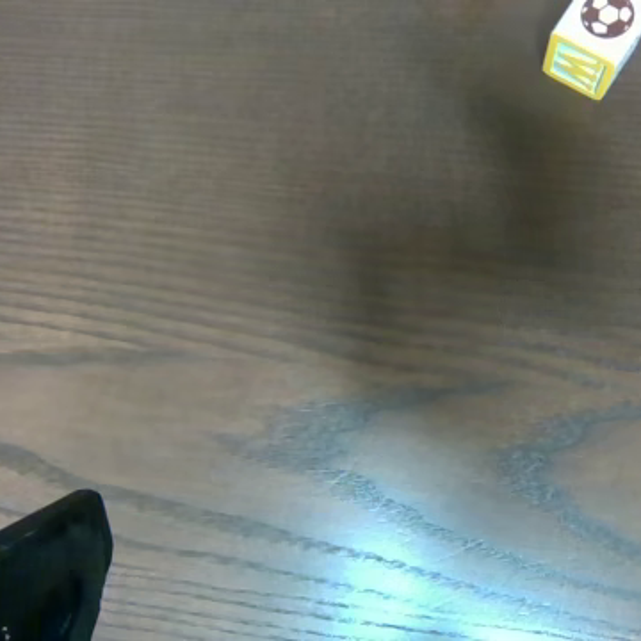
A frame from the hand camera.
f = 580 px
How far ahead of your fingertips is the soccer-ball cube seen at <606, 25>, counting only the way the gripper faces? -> 7.4 in.
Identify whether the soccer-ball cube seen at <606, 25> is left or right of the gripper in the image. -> Right.
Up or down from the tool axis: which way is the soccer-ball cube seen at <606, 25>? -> Up.
